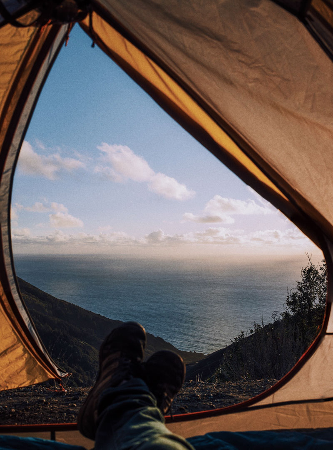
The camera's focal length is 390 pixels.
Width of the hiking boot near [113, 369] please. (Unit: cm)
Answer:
Approx. 9.5 cm
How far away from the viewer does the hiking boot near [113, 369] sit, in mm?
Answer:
Approx. 886 mm
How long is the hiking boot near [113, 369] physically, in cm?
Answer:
Approx. 28.0 cm
